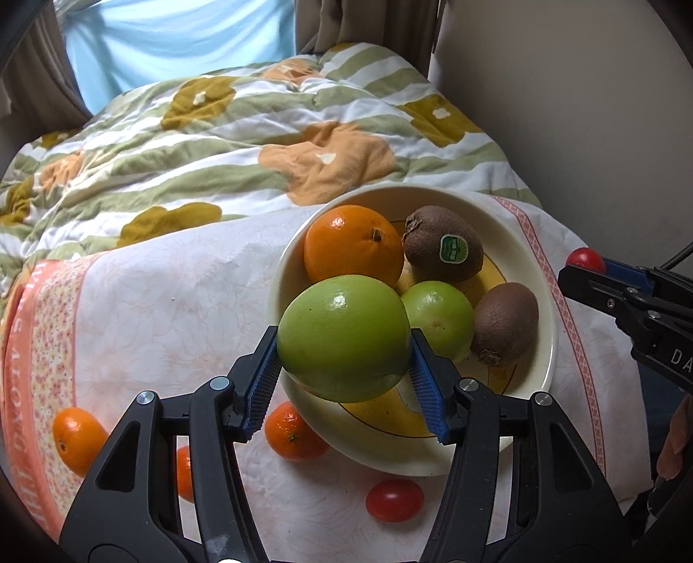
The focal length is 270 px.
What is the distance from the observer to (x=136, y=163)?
1.552 ft

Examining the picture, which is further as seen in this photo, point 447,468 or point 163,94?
point 163,94

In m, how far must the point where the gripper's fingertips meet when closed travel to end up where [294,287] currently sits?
0.046

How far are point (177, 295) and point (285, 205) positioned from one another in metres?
0.308

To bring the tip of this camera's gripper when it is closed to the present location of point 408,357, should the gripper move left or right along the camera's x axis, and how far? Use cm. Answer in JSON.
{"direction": "right", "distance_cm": 2.5}

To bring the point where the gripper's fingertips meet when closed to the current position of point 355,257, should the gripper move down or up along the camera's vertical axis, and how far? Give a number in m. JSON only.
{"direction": "up", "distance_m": 0.039}

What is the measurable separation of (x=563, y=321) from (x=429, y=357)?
198 mm

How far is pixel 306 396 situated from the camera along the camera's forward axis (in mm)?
122

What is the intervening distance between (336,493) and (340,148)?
0.554 meters

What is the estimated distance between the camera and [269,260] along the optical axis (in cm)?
19.5

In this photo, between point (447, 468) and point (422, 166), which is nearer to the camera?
point (447, 468)

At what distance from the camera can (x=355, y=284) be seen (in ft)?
0.331

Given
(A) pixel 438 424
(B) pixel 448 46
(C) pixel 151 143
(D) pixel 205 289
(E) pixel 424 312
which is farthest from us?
(B) pixel 448 46

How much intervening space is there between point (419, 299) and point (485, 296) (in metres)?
0.060

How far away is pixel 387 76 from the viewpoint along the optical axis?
0.698m

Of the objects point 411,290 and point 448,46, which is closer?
point 411,290

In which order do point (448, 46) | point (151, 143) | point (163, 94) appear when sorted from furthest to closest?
point (448, 46) → point (163, 94) → point (151, 143)

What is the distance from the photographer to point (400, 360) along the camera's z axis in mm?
94

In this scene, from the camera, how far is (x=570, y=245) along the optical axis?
0.690 feet

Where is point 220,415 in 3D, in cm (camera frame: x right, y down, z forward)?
(-3.6, 4.3, 6.1)

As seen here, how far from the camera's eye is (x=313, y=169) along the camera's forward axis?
49.6 centimetres

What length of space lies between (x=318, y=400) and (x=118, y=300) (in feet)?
0.616

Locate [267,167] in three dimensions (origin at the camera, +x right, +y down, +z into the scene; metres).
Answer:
(-0.152, -0.189, 0.481)

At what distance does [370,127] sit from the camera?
0.549m

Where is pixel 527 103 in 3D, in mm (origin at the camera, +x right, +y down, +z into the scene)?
(573, -507, 577)

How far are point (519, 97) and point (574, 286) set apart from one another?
2.821 ft

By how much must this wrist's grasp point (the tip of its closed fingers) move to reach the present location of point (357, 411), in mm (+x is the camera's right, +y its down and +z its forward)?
(7, 52, 10)
